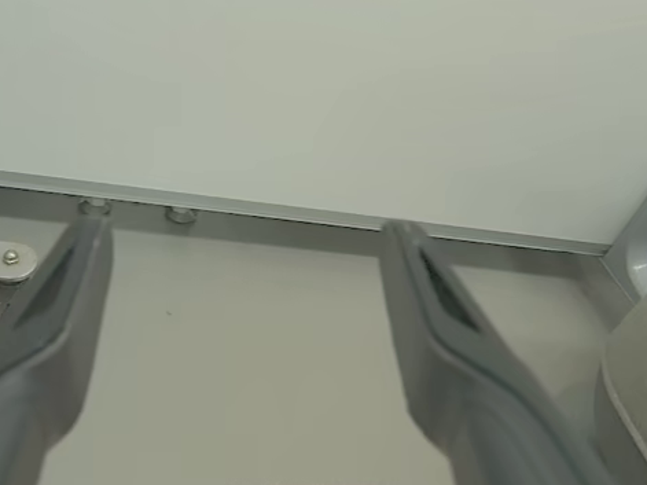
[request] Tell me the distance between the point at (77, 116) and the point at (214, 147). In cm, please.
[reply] 14.4
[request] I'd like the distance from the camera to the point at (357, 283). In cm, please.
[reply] 82.2
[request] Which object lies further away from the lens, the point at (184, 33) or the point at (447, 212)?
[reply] point at (447, 212)
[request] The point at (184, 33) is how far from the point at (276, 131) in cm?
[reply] 14.5
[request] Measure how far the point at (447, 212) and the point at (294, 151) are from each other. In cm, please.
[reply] 21.5
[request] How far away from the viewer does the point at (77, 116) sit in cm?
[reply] 62.7
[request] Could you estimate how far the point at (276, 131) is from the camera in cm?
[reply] 69.0
